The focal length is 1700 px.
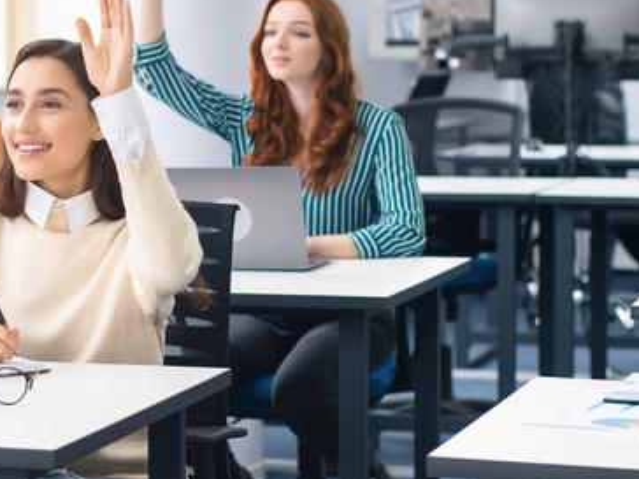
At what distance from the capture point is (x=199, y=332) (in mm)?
2777

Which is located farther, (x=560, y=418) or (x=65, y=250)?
(x=65, y=250)

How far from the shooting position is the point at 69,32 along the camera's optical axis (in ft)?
21.6

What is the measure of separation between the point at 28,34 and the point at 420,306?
3.32 m

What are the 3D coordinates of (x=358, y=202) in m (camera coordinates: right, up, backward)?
(0.09, 0.09, -4.07)

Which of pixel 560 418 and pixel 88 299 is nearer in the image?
pixel 560 418

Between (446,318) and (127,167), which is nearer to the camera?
(127,167)

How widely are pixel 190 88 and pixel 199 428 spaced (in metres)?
1.84

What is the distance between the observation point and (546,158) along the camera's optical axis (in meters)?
6.51

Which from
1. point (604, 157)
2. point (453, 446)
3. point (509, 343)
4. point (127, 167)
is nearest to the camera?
point (453, 446)

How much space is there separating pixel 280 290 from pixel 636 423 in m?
1.22

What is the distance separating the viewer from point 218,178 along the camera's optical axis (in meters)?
3.47

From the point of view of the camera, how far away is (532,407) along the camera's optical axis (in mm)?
2301

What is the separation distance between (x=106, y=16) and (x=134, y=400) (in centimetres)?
72

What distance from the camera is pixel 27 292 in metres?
2.65

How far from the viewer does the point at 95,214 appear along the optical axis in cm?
270

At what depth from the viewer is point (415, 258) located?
12.7ft

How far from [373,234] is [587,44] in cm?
234

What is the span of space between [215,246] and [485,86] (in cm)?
628

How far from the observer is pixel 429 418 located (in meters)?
3.62

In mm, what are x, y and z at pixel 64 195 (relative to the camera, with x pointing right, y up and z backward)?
(-411, 71, -2708)

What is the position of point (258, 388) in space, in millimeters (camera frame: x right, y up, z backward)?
(-131, -322, -3661)

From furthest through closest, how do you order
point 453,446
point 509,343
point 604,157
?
1. point 604,157
2. point 509,343
3. point 453,446
